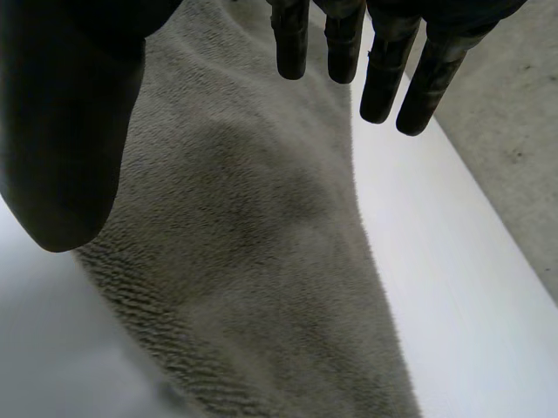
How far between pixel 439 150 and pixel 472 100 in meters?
0.108

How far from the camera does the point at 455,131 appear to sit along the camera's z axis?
62.2cm

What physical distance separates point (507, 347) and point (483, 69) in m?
0.439

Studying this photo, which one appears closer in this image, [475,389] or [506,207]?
[475,389]

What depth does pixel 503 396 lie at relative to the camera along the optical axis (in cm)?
40.4

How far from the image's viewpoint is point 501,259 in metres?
0.538

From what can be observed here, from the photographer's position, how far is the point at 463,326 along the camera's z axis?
0.430m

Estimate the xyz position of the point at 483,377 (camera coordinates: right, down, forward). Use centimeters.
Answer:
(24.7, 20.4, 40.4)

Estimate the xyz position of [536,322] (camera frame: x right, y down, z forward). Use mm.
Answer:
(389, 174, 508)

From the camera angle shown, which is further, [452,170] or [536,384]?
[452,170]

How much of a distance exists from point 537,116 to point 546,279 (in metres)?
0.268

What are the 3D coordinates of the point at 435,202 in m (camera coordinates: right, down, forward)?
(0.237, -0.005, 0.508)

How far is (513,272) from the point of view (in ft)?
1.768

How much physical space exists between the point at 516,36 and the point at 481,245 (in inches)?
13.19

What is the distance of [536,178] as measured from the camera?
551 mm

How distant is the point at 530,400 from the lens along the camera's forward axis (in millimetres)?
420

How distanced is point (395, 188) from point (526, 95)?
0.952ft

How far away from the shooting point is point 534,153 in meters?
0.548

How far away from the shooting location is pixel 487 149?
591 mm

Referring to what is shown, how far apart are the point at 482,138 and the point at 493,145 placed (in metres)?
0.022

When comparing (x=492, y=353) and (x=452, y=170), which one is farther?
(x=452, y=170)
